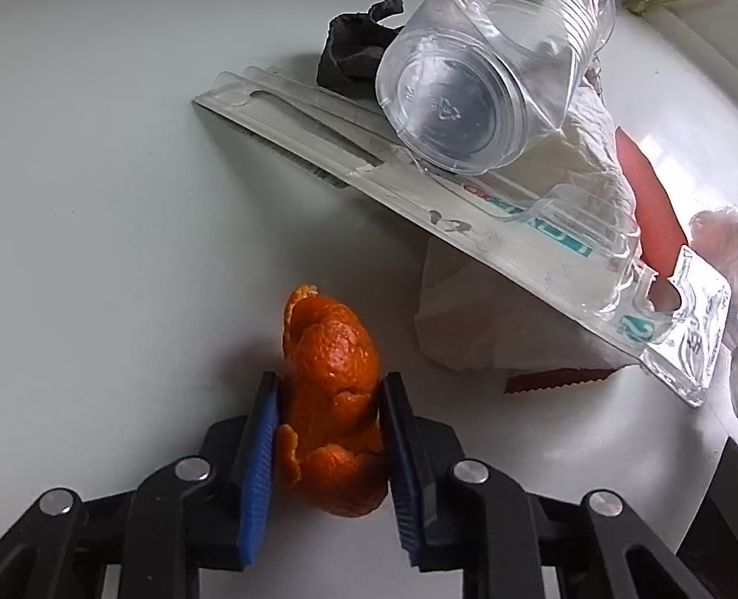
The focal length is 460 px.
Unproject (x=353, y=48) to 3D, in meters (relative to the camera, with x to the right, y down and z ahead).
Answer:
(-0.006, -0.126, 0.203)

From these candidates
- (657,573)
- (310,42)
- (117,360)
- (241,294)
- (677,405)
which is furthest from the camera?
(310,42)

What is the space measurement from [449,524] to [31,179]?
7.90 inches

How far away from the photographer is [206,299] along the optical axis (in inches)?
5.81

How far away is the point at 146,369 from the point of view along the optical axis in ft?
0.429

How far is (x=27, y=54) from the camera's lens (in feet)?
0.621

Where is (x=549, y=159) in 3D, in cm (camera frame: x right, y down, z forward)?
(6.9, -5.1, 15.5)

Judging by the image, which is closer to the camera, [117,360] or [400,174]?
[117,360]

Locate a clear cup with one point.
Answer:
[487,66]

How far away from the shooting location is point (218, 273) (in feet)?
0.503

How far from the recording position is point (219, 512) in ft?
0.238

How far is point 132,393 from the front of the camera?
12.6 centimetres

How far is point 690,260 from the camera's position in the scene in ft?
0.394

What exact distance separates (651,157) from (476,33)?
0.227m

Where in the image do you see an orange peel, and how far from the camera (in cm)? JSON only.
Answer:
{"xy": [332, 405], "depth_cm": 10.8}

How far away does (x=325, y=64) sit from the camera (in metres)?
0.201

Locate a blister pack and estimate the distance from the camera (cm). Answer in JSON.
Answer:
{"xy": [480, 235], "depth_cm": 13.7}

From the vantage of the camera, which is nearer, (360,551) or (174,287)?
(360,551)

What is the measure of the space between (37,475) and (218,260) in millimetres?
99

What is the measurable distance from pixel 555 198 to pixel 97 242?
172 millimetres
